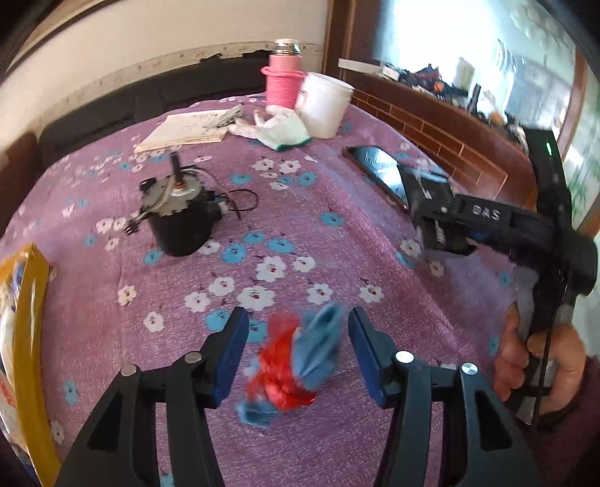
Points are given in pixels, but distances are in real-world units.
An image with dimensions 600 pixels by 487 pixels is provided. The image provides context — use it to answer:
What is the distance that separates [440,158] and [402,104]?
0.299 m

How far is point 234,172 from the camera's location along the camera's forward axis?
279mm

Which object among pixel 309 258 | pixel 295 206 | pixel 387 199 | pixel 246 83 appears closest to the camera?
pixel 309 258

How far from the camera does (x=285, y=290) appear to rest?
178mm

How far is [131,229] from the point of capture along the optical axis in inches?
5.28

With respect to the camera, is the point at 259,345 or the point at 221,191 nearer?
the point at 259,345

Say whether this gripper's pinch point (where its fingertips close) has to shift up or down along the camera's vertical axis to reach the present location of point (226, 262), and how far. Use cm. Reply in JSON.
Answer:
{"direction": "up", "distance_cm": 2.6}

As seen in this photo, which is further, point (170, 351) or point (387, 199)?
point (387, 199)

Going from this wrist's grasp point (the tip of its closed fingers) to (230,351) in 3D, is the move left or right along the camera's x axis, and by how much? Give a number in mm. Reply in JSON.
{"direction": "left", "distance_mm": 28}

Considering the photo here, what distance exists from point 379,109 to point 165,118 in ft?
3.129

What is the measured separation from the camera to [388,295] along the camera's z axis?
0.593 ft

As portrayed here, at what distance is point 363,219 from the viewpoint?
22.8 cm

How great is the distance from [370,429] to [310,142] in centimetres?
37.4

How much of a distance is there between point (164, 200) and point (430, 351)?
0.244 metres

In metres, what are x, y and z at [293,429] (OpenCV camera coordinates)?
(-0.004, 0.109, 0.112)

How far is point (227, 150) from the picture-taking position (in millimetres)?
323

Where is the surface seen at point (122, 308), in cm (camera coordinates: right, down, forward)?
(-14.9, 4.8, 14.9)

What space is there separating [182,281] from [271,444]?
141 mm

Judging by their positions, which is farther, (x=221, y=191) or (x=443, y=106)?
(x=443, y=106)

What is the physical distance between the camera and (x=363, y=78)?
0.934m

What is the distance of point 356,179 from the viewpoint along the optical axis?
290 mm

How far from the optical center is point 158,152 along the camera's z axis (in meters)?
0.323

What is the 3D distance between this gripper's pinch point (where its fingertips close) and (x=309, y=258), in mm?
76

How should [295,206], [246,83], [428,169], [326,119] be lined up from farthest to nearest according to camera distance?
1. [246,83]
2. [326,119]
3. [428,169]
4. [295,206]

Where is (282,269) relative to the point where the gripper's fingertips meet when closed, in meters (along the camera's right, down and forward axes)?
(-0.014, -0.020, 0.060)

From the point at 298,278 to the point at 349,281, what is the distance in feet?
0.139

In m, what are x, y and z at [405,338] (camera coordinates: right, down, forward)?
(0.082, 0.066, 0.155)
